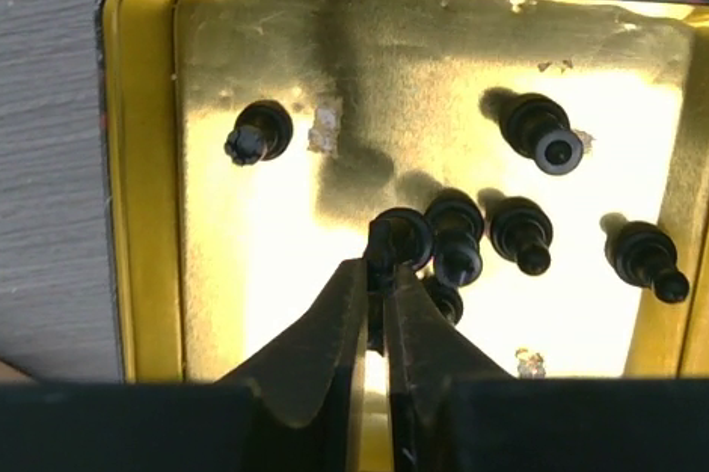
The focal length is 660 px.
What would you say the width of the black pawn at (640, 248) is, in centimeters? Number only.
Answer: 1.8
Looking at this photo, what's the depth of the shiny gold rectangular tin, in centimeters? Number only.
Answer: 19.4
The black pawn at (640, 248) from the shiny gold rectangular tin at (693, 77), distance, in centimeters? Number only.
Answer: 5.3
